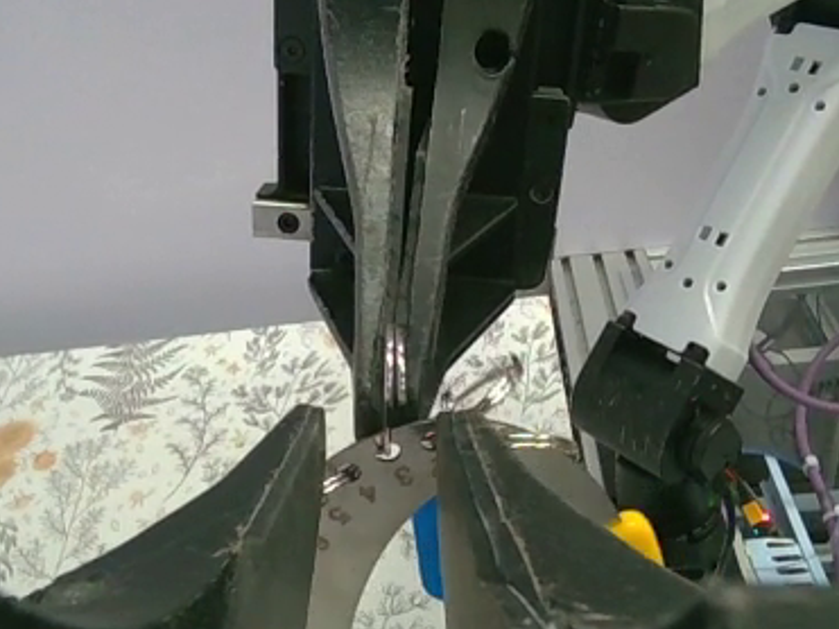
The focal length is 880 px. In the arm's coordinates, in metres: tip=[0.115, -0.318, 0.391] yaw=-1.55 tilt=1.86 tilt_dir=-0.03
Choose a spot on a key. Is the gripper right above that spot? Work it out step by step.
Key: pixel (392, 369)
Going straight down, the gripper lands at: (385, 477)
Offset right in the image ≈ 0.003 m
Offset up in the image ≈ 0.011 m
Image right, in the arm's axes = (cos(yaw), sin(yaw)) = (cos(-1.55), sin(-1.55)) = (0.021, -1.000)
Image up, in the arm's axes = (-sin(yaw), cos(yaw)) = (1.000, 0.021)
Move = offset right * image right + offset up * image up = 0.003 * (0.021, -1.000) + 0.011 * (1.000, 0.021) = (0.011, -0.003) m
Goal = tip + move = (0.115, -0.318) + (0.011, -0.003) = (0.126, -0.321) m
Distance to move = sqrt(0.011^2 + (-0.003)^2) = 0.011 m
Lined up (within 0.02 m)? 0.011 < 0.02, so yes
